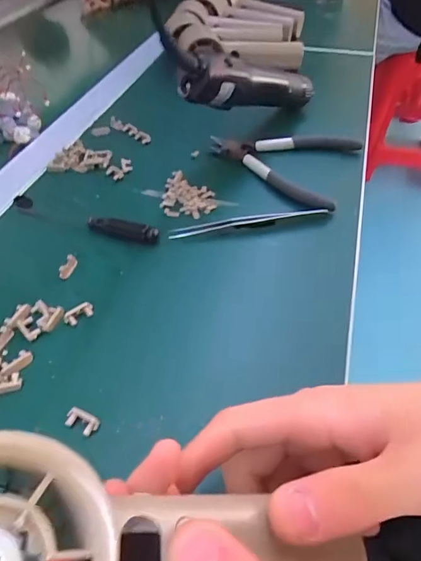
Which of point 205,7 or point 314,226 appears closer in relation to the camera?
point 314,226

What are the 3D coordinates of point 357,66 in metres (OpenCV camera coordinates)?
(0.228, -0.333, 0.628)

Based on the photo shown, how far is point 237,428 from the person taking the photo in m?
0.168

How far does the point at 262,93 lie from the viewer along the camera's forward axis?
0.393 meters

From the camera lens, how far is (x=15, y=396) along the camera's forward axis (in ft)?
0.785

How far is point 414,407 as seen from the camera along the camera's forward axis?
0.167 metres

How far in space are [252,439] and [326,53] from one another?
0.574 m

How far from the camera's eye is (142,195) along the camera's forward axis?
14.30 inches

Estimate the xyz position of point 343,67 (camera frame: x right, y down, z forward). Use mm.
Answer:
(206, -330, 623)

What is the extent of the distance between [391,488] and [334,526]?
24 mm

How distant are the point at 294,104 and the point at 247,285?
210 millimetres

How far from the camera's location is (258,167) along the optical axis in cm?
37.9

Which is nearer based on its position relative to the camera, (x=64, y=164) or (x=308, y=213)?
(x=308, y=213)

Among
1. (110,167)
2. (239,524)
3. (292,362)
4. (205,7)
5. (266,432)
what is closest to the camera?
(239,524)

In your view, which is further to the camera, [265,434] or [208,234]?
[208,234]

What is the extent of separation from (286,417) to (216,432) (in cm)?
3.0

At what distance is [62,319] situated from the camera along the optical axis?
27.3cm

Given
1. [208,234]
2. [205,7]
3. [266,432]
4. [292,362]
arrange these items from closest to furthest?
[266,432]
[208,234]
[292,362]
[205,7]

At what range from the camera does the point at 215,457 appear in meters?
0.167

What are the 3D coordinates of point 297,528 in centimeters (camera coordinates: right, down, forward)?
(2.9, 8.3, 13.5)

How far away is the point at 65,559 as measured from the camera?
0.102 meters

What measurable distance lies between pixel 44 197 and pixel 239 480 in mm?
295

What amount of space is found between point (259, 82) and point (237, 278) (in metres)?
0.188
